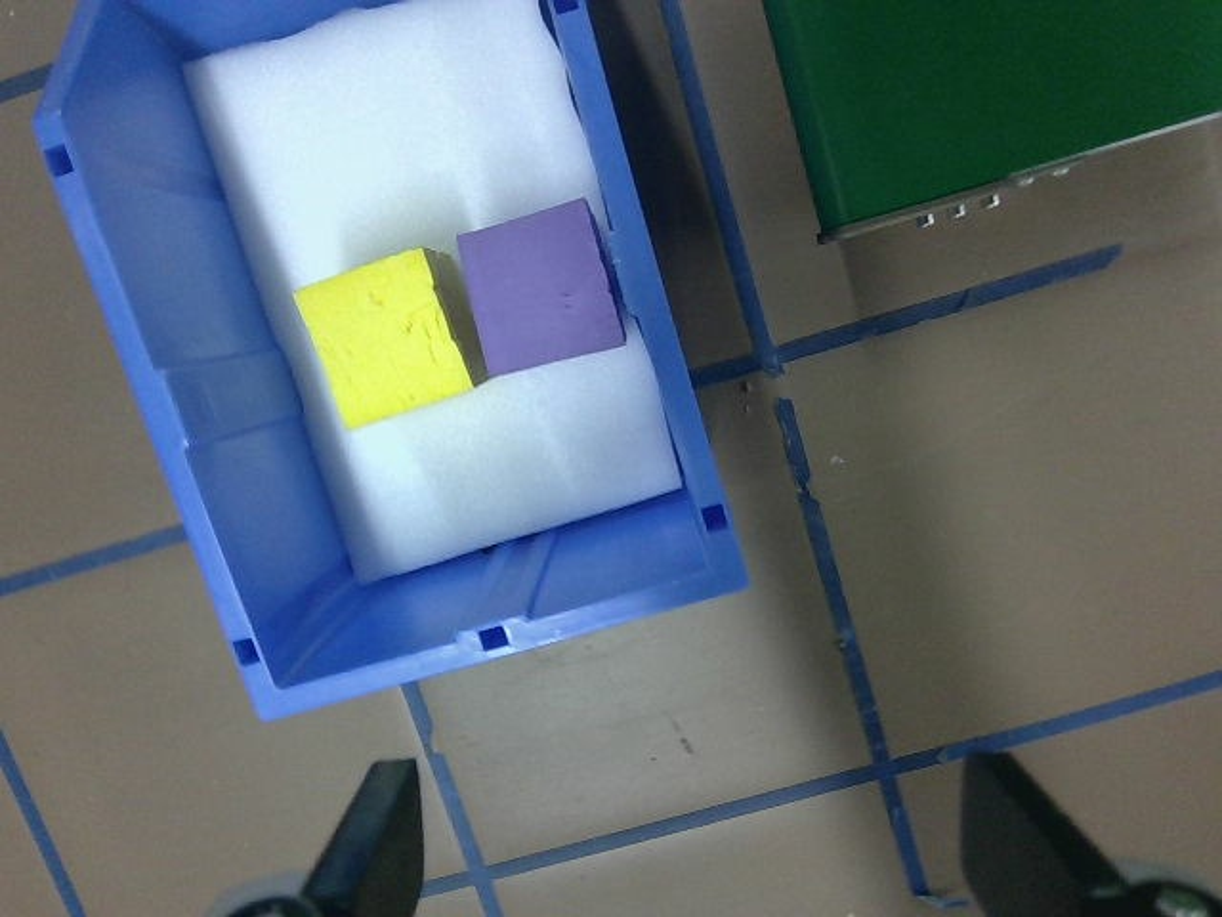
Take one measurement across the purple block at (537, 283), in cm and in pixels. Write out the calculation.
True span ≈ 5.8 cm
Opposite edges: (520, 219), (557, 359)
Span in the image = √((557 - 520)² + (359 - 219)²) = 145 px
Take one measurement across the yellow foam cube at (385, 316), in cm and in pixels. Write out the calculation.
True span ≈ 6.2 cm
Opposite edges: (368, 264), (416, 407)
Span in the image = √((416 - 368)² + (407 - 264)²) = 151 px
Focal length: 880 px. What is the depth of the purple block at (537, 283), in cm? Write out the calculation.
Distance = focal length · true span / span in the image = 880 · 5.8 / 145 = 35.2 cm
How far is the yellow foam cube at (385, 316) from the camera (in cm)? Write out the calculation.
Distance = focal length · true span / span in the image = 880 · 6.2 / 151 = 36.1 cm
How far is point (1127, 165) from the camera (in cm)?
43.1
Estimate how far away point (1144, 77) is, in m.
0.359
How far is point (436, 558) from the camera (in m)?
0.438
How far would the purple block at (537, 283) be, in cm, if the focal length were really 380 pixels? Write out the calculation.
Distance = focal length · true span / span in the image = 380 · 5.8 / 145 = 15.2 cm
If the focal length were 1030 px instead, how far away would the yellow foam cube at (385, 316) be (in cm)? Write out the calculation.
Distance = focal length · true span / span in the image = 1030 · 6.2 / 151 = 42.3 cm
